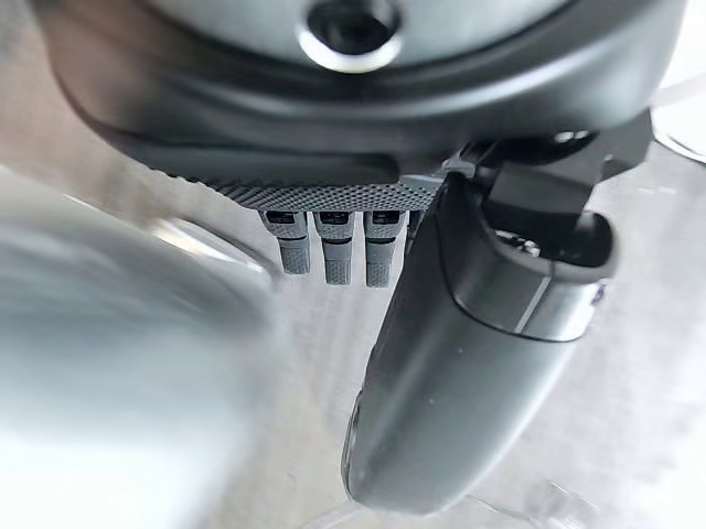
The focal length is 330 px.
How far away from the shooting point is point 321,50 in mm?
43

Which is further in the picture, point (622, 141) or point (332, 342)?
point (332, 342)

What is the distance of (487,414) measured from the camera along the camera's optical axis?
0.069m

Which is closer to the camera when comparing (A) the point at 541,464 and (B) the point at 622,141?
(B) the point at 622,141

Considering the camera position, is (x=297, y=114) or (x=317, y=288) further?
(x=317, y=288)

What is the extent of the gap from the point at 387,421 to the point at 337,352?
615mm

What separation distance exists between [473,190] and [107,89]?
58 millimetres

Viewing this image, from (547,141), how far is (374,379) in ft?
0.203

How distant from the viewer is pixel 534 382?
0.064 meters

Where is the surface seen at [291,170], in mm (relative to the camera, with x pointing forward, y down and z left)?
(61, -20, 14)

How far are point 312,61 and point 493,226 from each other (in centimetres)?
3.8

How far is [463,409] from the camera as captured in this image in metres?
0.069

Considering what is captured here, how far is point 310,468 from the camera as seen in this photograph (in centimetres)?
71.2

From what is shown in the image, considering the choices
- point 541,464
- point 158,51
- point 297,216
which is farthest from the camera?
point 541,464

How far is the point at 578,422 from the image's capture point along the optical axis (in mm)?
873

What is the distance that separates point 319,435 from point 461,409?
0.713 metres

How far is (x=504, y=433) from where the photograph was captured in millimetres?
72

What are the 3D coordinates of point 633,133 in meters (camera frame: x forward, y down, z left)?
(0.054, -0.023, -0.043)

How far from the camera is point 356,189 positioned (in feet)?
0.274

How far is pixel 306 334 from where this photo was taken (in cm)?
65.6

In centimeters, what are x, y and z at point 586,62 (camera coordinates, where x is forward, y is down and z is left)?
(4.2, -2.7, -2.8)

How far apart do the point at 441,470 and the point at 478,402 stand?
0.079ft

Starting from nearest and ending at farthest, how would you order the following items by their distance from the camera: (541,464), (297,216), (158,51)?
(158,51) < (297,216) < (541,464)
